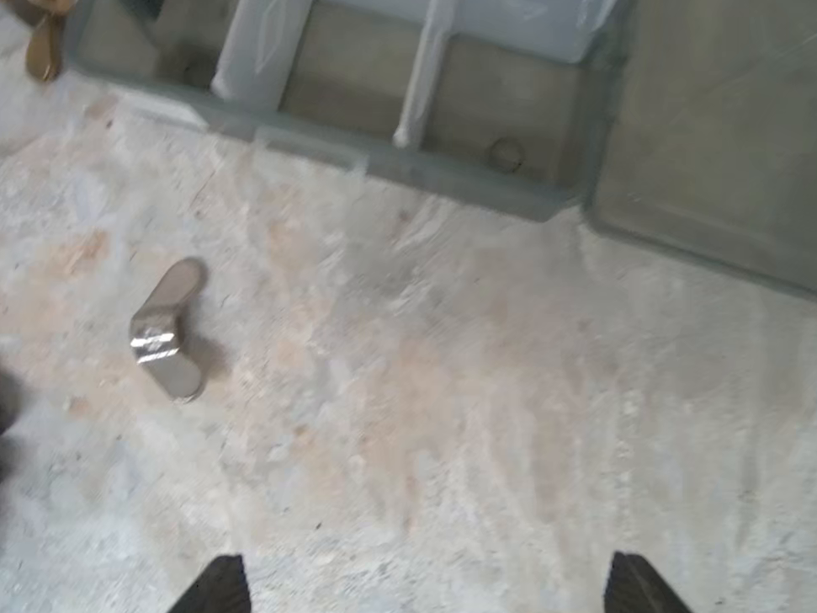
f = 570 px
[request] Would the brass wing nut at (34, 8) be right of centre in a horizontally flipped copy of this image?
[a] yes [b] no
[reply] a
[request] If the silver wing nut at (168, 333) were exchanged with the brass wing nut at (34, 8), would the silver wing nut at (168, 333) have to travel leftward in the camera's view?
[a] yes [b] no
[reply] a
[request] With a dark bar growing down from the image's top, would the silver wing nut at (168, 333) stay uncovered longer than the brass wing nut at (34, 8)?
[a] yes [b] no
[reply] a
